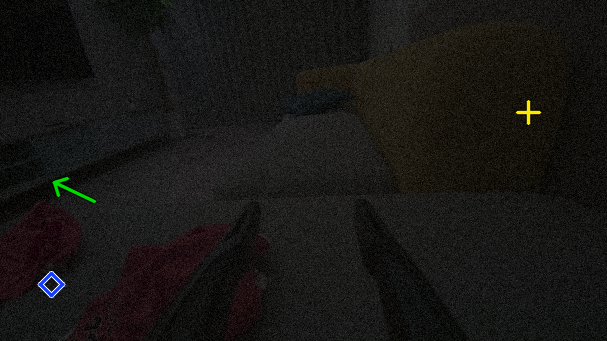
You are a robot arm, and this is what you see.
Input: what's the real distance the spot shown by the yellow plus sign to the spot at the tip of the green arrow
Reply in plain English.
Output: Measured in 3D, the distance from the spot shown by the yellow plus sign to the spot at the tip of the green arrow is 3.3 m.
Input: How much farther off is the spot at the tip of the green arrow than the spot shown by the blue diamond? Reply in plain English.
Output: The spot at the tip of the green arrow is farther from the camera than the spot shown by the blue diamond by 1.8 m.
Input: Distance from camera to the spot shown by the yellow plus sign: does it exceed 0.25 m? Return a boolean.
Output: true
